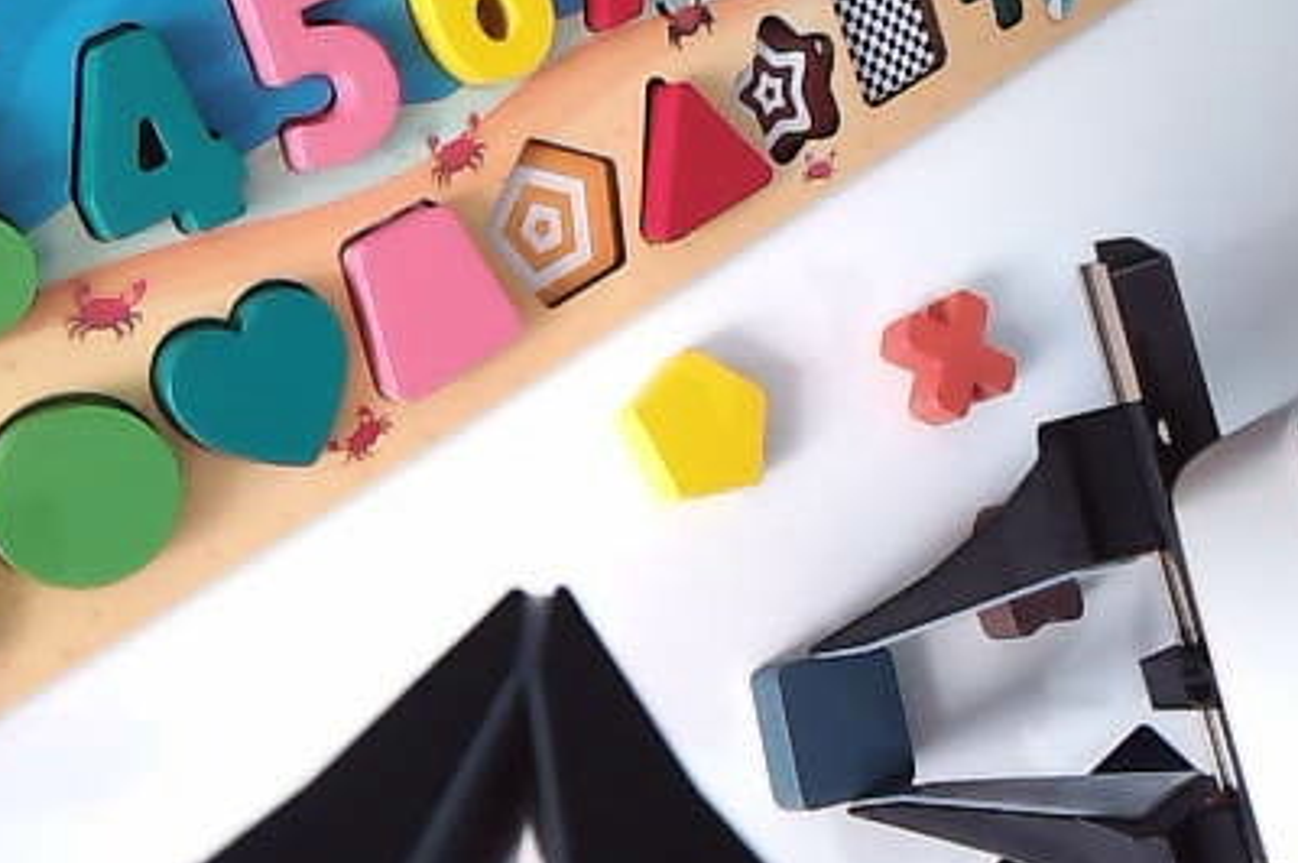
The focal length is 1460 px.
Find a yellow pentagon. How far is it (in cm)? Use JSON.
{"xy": [699, 416], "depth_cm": 33.4}
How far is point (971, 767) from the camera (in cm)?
36.3
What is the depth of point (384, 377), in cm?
29.6
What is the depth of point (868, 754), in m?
0.334
